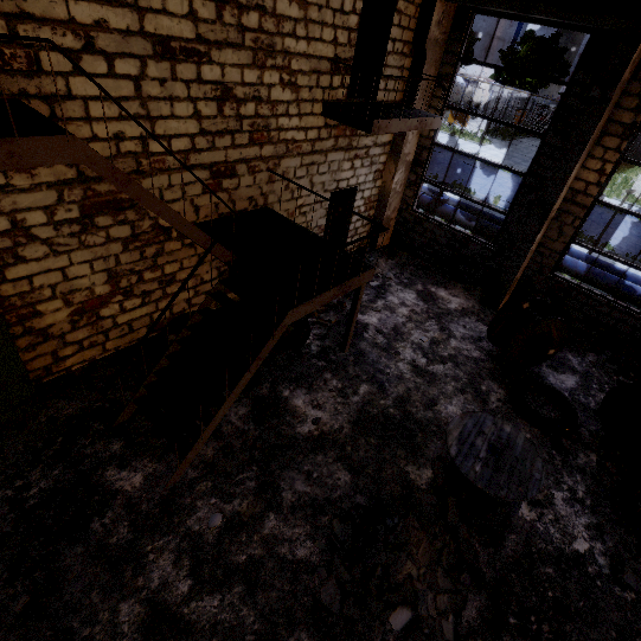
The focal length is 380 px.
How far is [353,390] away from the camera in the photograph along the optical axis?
755 cm

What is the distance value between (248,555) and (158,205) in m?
4.70

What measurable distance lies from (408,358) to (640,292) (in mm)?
8602

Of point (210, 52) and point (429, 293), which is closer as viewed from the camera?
point (210, 52)

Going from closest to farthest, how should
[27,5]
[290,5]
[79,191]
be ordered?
[27,5], [79,191], [290,5]

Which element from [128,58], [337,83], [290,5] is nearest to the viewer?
[128,58]

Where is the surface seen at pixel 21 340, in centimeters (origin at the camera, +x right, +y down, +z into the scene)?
(-457, 30, 609)

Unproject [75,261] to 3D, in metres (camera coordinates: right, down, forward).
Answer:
(-3.75, -0.92, 6.04)

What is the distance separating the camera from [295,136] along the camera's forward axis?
797cm

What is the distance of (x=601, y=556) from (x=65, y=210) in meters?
9.46

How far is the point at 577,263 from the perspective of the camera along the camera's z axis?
1217 cm

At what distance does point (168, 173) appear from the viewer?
6.39 m

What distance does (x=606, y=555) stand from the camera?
5.64 m

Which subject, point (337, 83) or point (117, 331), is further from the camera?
point (337, 83)

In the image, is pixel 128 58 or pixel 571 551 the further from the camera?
pixel 571 551

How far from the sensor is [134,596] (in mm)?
4576

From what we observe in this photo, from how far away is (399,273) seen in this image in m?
11.6

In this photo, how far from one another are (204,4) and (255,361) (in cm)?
517

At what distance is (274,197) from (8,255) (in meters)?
4.80

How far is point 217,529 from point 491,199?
20892mm

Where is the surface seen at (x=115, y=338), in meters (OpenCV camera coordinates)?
(-3.81, 0.32, 7.32)

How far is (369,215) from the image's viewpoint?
11839mm

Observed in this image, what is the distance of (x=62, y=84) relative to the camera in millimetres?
4805
